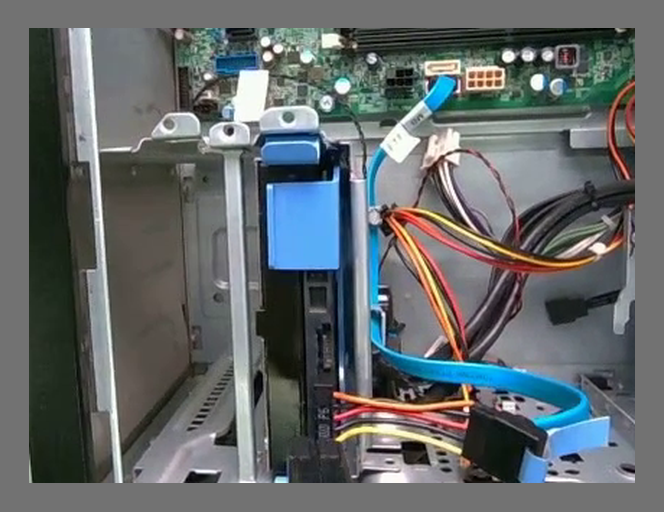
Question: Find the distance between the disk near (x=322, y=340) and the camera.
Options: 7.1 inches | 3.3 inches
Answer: 7.1 inches

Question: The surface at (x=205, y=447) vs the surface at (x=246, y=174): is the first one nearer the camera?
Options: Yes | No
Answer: No

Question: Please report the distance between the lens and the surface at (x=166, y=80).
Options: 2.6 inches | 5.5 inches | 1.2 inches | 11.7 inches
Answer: 11.7 inches

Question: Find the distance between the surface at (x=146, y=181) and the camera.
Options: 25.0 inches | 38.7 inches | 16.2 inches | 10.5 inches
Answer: 10.5 inches

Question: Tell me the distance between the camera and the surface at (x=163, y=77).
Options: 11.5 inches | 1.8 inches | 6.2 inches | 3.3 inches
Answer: 11.5 inches

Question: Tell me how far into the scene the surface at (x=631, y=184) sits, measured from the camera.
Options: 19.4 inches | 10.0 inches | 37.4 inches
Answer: 10.0 inches

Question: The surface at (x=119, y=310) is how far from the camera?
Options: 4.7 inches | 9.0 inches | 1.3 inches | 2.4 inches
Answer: 9.0 inches

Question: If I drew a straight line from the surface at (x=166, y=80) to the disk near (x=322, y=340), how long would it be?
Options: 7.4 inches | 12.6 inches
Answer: 7.4 inches

